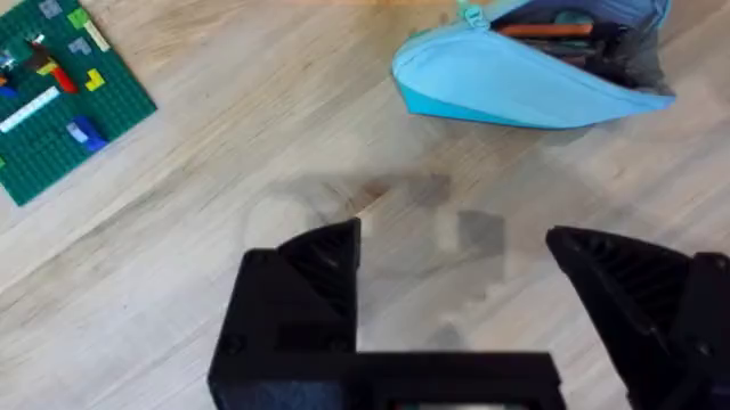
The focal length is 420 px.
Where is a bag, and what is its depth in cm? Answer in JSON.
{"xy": [472, 75], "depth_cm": 35.5}
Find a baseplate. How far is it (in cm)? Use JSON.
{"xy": [41, 153], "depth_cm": 40.0}
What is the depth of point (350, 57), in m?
0.413
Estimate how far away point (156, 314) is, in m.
0.395
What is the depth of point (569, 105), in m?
0.374
